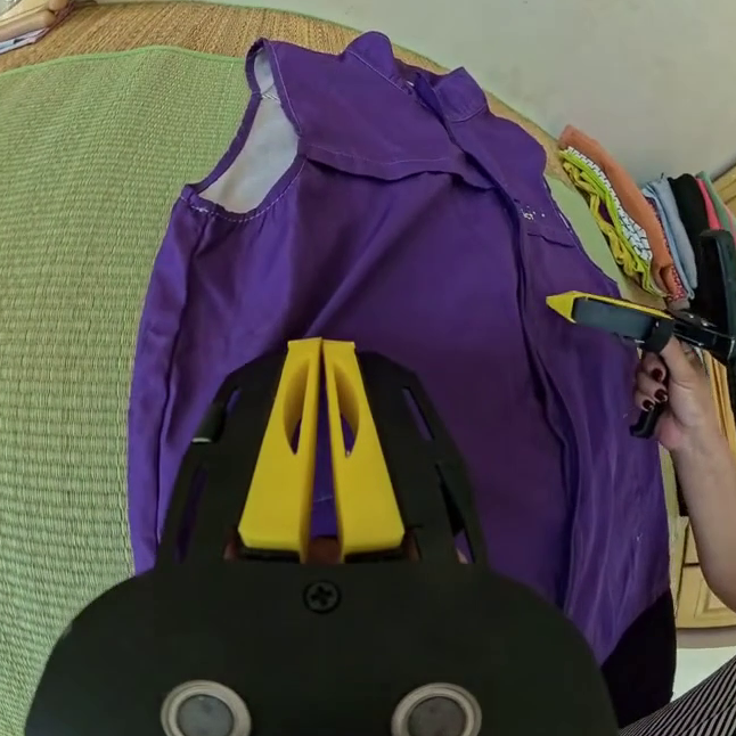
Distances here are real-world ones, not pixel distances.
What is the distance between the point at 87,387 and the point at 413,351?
0.733 feet

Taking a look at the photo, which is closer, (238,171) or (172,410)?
(172,410)

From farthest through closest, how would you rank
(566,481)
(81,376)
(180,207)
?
(566,481) > (180,207) > (81,376)

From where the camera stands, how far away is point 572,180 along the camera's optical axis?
0.565 metres

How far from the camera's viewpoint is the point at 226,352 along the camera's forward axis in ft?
0.590

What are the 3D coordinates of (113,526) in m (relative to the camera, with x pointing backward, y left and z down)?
(-0.134, 0.144, 0.096)

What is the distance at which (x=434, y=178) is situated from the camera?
0.961ft

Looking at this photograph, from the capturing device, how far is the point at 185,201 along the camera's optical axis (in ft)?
0.631

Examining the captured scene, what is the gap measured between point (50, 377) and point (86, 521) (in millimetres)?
92

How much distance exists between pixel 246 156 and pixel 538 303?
0.321 meters

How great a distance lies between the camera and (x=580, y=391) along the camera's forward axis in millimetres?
305

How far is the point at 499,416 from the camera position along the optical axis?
0.833ft

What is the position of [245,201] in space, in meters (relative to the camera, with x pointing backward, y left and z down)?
(-0.212, 0.091, -0.129)

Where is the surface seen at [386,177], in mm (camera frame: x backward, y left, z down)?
(-272, -23, -180)

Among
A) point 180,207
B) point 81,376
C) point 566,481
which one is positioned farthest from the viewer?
point 566,481

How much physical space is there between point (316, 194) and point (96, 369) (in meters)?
0.208

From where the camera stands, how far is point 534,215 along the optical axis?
38.0cm

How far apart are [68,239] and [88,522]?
19.4 cm

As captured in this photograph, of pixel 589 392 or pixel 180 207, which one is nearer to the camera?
pixel 180 207

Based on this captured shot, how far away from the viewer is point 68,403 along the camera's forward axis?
13.7 cm

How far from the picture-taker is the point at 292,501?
6.9cm

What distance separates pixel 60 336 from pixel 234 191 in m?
0.168

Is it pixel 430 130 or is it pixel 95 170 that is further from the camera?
pixel 430 130
